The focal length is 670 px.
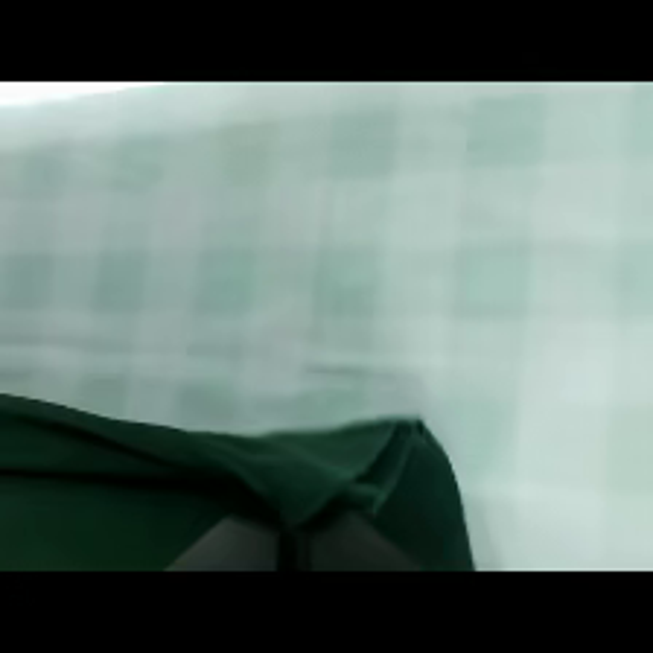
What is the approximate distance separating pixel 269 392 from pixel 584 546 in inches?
7.12

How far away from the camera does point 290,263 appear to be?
0.400m

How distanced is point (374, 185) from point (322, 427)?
14.4 cm

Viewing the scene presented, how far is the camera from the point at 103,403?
0.431 meters

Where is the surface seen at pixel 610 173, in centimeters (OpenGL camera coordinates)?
(16.6, 9.6, -34.1)

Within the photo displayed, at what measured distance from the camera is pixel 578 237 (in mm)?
342

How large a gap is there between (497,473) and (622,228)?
13.7 cm

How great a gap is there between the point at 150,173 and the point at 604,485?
0.332m

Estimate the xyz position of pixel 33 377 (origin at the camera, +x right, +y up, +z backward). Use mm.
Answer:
(-171, -10, -456)

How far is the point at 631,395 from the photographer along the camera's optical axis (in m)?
0.319

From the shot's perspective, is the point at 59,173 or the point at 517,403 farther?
the point at 59,173

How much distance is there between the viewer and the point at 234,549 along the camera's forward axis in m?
0.139

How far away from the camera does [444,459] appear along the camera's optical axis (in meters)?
0.350

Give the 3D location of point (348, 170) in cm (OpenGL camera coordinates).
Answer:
(3.8, 11.4, -39.6)

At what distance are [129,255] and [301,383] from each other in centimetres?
15.3

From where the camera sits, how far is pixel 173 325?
0.422m

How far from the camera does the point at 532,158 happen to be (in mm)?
357

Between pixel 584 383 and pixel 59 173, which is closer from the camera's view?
pixel 584 383

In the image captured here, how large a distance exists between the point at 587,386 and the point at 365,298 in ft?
0.406

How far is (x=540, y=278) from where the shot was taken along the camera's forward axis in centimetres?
34.6

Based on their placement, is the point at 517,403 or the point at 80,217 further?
the point at 80,217
